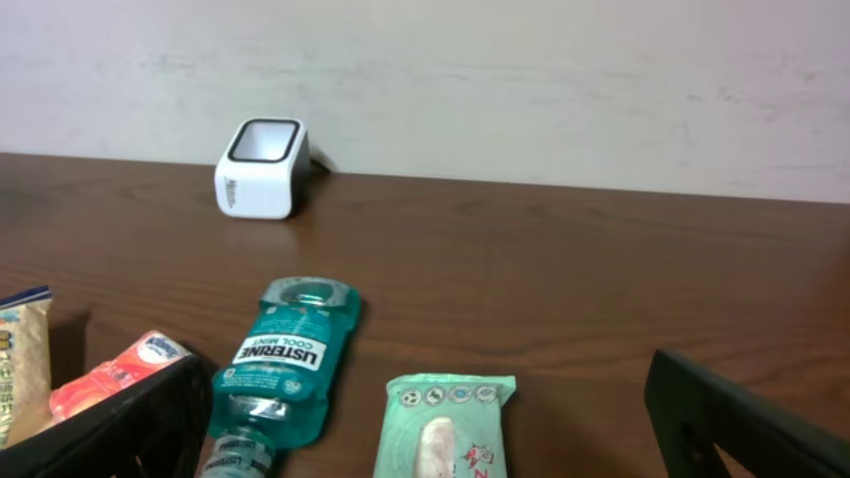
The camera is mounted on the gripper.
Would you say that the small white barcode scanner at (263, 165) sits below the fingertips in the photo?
No.
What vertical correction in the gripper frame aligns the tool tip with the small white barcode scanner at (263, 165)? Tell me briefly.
Shift 5.4 cm down.
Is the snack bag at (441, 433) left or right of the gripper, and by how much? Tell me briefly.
1.1 cm to the right, more or less.
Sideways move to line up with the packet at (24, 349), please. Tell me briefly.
25.5 cm to the left, roughly.
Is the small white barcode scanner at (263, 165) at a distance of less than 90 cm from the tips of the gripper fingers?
Yes.
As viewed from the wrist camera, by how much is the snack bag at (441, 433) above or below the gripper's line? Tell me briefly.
Target offset 12.1 cm down.
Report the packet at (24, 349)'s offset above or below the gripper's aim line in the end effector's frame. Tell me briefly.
The gripper should go 10.8 cm down.
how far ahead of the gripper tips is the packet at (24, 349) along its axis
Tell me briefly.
14.5 cm ahead.
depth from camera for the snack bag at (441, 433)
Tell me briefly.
I'd say 23.1 cm.
